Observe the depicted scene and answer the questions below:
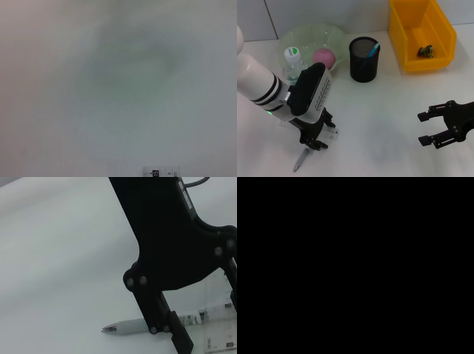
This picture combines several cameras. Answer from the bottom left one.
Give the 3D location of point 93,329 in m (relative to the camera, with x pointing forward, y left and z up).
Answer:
(0.469, 0.022, -0.057)

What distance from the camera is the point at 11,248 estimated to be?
0.656 meters

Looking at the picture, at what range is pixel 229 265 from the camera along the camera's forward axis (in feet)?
1.169

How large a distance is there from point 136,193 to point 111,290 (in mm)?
190

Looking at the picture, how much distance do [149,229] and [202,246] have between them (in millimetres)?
37

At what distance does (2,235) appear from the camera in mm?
696

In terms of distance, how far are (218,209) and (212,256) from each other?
226 mm

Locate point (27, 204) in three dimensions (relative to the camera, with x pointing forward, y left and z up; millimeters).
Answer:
(752, 129, 87)

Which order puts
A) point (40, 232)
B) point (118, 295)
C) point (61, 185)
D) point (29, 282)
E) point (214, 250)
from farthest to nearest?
point (61, 185)
point (40, 232)
point (29, 282)
point (118, 295)
point (214, 250)

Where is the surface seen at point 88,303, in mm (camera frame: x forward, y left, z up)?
(504, 29, -37)

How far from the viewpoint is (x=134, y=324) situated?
44.0 cm

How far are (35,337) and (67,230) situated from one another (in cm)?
19.1

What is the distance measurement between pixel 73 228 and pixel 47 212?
8.0 centimetres

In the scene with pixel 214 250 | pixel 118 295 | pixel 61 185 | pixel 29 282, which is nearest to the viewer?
pixel 214 250

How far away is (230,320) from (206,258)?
0.089 m

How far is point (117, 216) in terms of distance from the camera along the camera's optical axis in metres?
0.628

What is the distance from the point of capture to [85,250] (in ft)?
1.924

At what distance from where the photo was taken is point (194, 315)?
423 millimetres

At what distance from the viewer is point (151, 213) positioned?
33.7 centimetres

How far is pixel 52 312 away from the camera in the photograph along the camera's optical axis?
51.3 centimetres

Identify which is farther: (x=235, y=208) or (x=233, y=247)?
(x=235, y=208)

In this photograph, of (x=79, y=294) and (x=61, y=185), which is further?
(x=61, y=185)

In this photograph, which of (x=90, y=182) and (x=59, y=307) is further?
(x=90, y=182)
